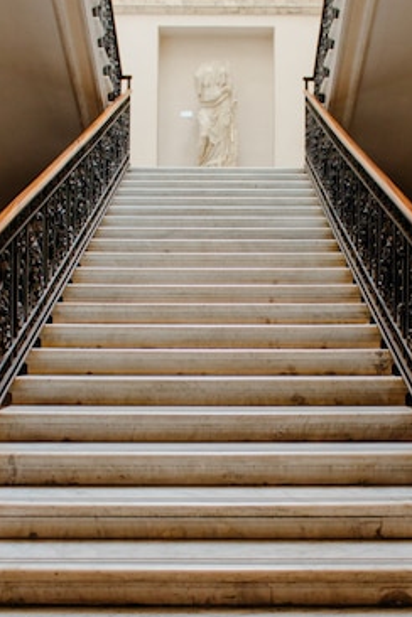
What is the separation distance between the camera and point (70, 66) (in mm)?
5404

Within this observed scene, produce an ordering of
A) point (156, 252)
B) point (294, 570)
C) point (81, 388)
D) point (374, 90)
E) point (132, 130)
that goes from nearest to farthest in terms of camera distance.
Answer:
point (294, 570), point (81, 388), point (156, 252), point (374, 90), point (132, 130)

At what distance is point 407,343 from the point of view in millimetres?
3120

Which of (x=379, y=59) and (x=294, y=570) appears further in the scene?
(x=379, y=59)

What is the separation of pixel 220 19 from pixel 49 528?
818cm

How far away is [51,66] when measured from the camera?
5247mm

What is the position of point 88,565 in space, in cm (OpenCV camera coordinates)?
(-35, 76, 196)

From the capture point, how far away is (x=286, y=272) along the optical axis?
4.14 metres

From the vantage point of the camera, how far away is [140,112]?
880cm

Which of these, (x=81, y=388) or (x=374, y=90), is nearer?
(x=81, y=388)

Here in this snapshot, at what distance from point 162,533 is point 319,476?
66 centimetres

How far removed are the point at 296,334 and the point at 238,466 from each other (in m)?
1.13

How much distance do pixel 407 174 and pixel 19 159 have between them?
3380 millimetres

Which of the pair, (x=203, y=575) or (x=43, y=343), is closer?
(x=203, y=575)

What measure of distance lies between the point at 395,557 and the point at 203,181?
14.6 ft

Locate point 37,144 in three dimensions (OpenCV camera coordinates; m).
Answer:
(-1.46, -1.43, 5.91)

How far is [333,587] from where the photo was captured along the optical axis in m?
1.93

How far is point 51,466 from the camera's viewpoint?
2514mm

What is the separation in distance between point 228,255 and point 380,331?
4.13ft

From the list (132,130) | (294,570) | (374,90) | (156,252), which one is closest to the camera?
(294,570)

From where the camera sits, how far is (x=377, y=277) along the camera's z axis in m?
3.74

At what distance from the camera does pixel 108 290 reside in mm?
3956

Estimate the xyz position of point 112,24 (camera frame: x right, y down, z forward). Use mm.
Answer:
(-857, -2601, 6247)
